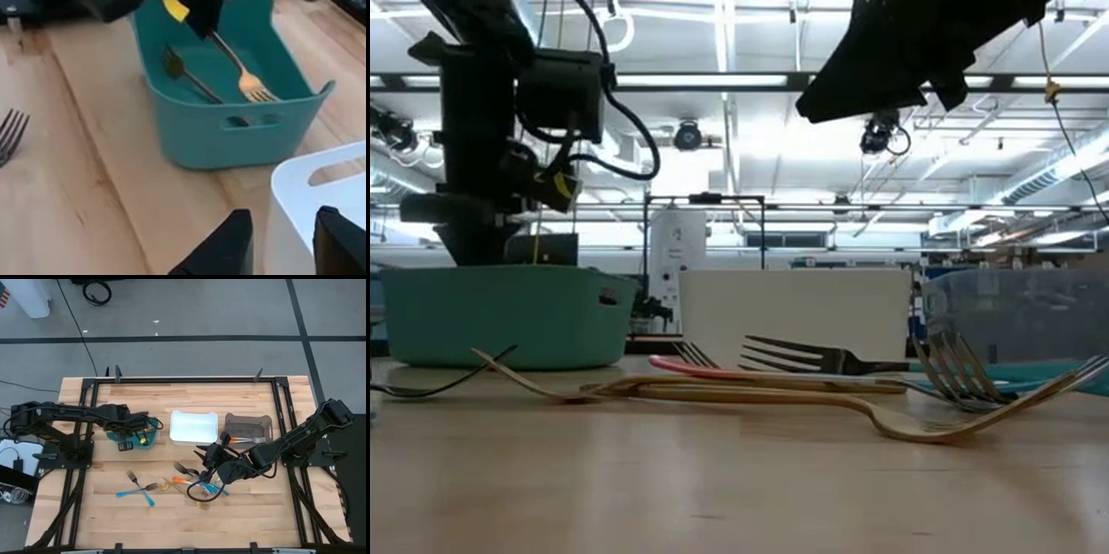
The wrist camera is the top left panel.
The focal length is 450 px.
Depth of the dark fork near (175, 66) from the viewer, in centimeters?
about 46.0 cm
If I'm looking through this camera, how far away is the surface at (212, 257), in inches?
about 3.1 in
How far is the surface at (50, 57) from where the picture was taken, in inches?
about 18.8 in
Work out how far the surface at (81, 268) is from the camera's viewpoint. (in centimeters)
about 30.3 cm
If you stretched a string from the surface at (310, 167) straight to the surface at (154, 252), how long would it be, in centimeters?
about 12.1 cm
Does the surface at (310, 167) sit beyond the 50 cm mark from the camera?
nope
